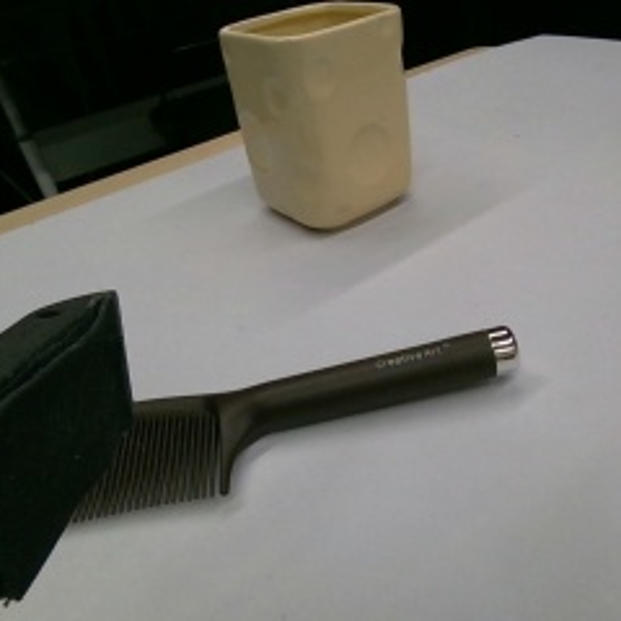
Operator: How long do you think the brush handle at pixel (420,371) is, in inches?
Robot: ~4 in
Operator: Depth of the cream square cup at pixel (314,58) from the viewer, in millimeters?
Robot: ~270 mm
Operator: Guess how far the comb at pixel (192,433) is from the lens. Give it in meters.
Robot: ~0.20 m
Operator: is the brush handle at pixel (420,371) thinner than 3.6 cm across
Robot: yes
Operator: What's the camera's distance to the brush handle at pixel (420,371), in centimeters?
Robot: ~21 cm
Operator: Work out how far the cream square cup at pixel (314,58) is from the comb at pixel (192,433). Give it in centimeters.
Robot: ~18 cm
